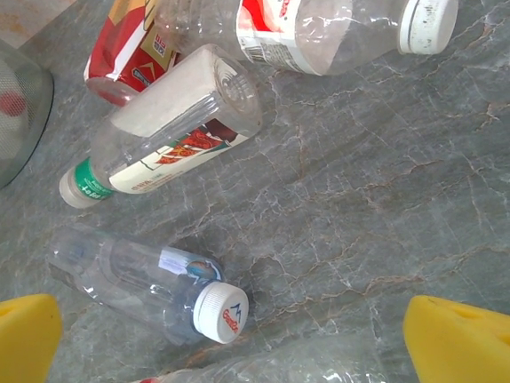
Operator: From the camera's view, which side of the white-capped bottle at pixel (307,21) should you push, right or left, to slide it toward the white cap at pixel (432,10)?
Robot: left
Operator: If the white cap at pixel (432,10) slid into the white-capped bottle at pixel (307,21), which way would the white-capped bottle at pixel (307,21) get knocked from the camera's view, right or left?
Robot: left
